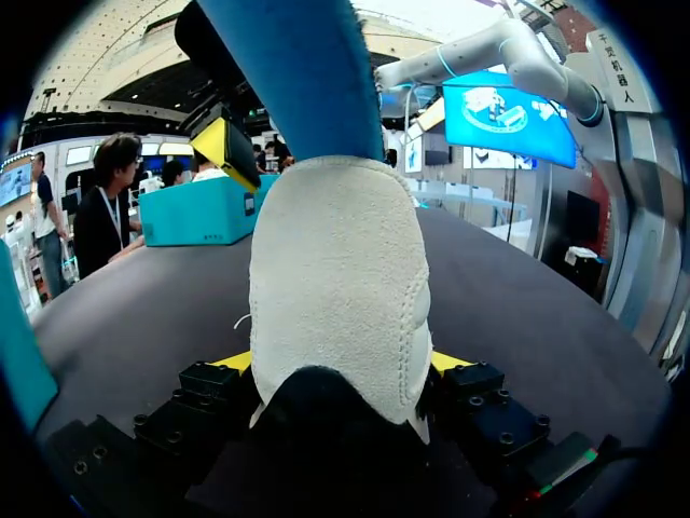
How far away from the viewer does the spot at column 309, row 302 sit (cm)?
7.0 centimetres

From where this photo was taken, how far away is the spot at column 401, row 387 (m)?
0.065 metres

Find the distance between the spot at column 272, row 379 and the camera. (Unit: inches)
2.8 inches

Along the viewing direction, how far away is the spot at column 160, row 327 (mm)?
167 millimetres

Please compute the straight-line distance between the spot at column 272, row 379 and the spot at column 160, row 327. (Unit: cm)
18.6 centimetres

